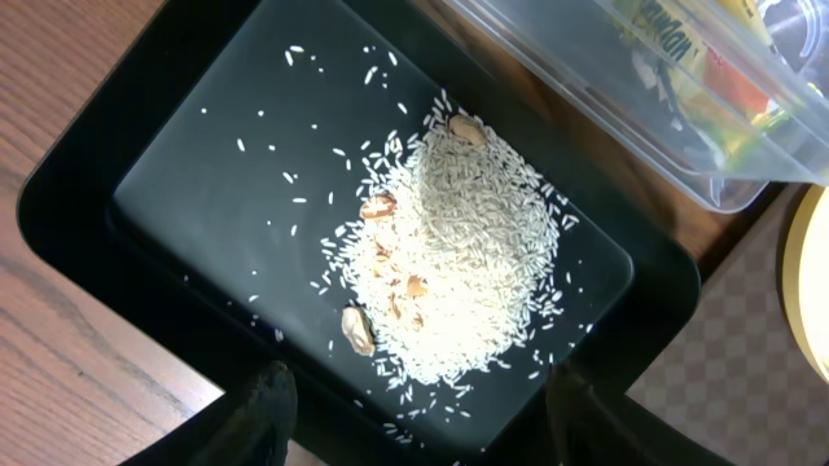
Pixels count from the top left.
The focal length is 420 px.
Quick one: in the hand's frame, is the container near (x=694, y=75) up or down from the tool line, and how far? A rough figure will do.
Answer:
Shift 0.06 metres up to line up.
teleop check: sideways distance from claw to the black tray near (x=119, y=263)? A rough figure will do.
Answer:
From here, 0.15 metres to the left.
left/right distance from the fingertips to the container near (x=694, y=75)
A rough figure will do.
Answer:
My estimate is 0.11 metres to the right.
